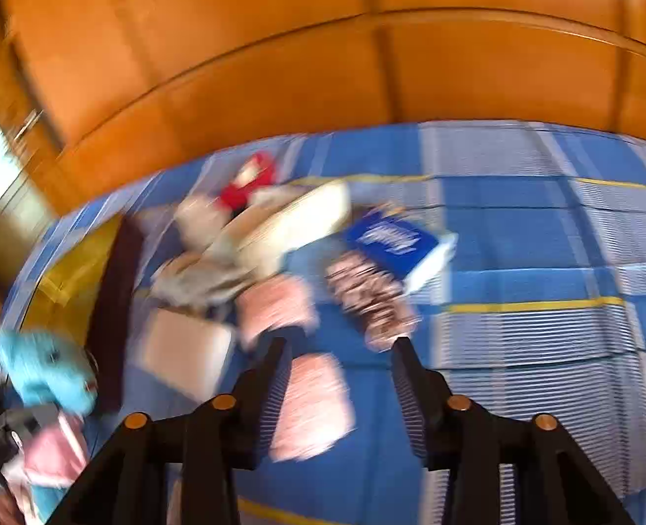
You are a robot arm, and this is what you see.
Q: Camera-to-blue tissue pack at (396, 240) range?
A: about 22.0 centimeters
Q: Camera-to-pink sock at (313, 407) range?
A: about 14.7 centimeters
Q: Camera-to-blue checked bedspread at (569, 314) range?
A: about 16.6 centimeters
Q: Camera-to-spot at pixel (484, 136) range?
A: about 31.8 centimeters
Q: Camera-to-brown scrunchie at (372, 294) range?
A: about 20.9 centimeters
Q: Camera-to-spot at pixel (137, 373) range?
A: about 23.2 centimeters
Q: I need to know if the spot at pixel (405, 114) is closer than 60 centimeters to the camera.
A: yes
Q: Is the spot at pixel (596, 195) less than 40 centimeters from the camera?
A: yes
